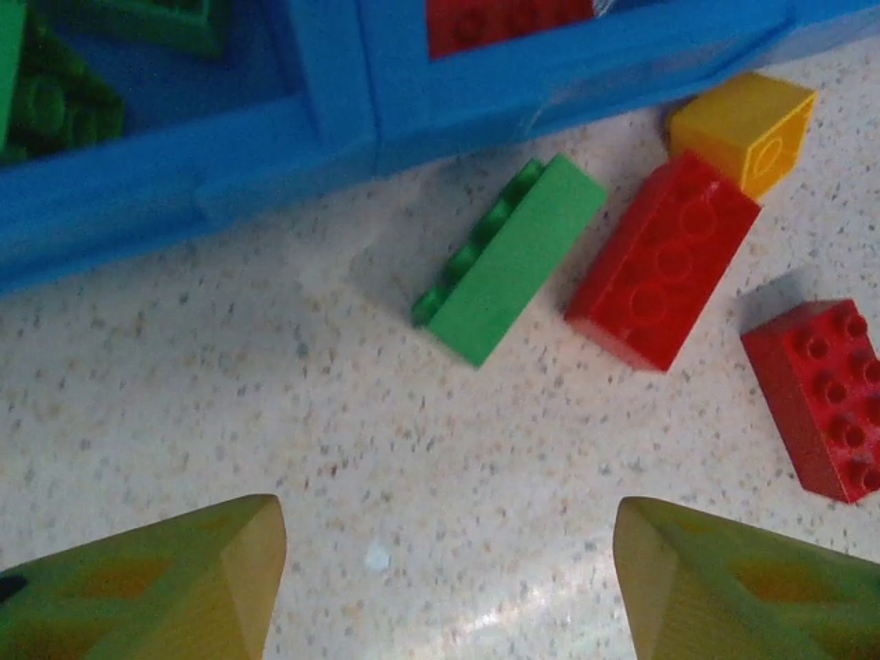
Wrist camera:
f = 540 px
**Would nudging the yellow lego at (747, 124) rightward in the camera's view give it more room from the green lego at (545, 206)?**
Yes

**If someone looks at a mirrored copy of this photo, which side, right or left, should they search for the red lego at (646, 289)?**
Left

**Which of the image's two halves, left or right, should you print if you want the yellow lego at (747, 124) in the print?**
Right

